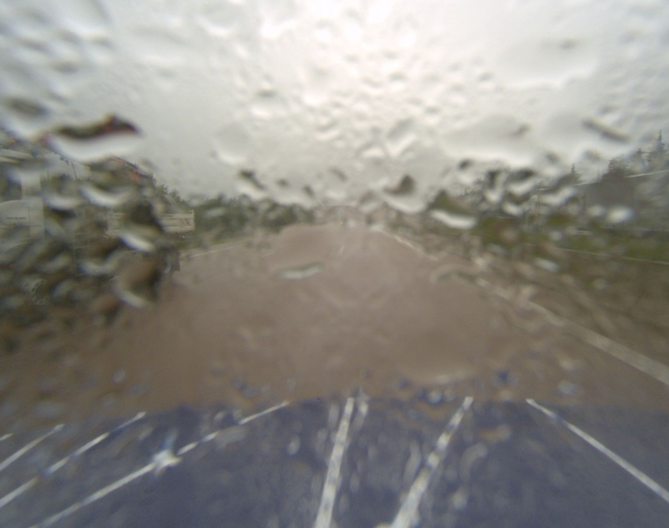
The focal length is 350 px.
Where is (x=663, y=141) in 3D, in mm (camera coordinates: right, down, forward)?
(71648, -26488, 69721)

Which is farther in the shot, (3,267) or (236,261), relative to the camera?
(236,261)

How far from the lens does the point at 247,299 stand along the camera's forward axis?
7.90 metres

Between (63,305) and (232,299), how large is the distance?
294cm

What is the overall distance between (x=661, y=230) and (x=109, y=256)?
23680 millimetres

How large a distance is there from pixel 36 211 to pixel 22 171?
2.23 feet

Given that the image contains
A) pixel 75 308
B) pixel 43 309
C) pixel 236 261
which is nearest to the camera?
pixel 43 309

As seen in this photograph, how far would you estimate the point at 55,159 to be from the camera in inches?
297

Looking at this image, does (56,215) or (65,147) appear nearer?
(56,215)

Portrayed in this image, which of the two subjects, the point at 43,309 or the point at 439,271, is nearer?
the point at 43,309

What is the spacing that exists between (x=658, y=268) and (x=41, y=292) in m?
9.87

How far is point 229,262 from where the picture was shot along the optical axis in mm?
15130

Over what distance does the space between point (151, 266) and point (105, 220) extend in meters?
2.06

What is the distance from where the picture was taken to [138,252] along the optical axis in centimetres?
898

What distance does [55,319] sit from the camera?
255 inches

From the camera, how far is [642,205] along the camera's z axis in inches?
717

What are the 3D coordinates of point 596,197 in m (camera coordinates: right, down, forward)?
(17.24, -4.35, 21.68)

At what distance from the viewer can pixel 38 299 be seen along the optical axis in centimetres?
618

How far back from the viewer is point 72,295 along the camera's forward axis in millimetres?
7092

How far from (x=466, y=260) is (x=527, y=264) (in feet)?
12.8

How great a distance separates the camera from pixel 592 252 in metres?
6.86

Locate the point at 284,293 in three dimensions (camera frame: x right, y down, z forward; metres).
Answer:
(-1.13, 0.65, 8.28)

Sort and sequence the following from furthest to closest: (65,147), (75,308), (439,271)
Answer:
1. (439,271)
2. (65,147)
3. (75,308)
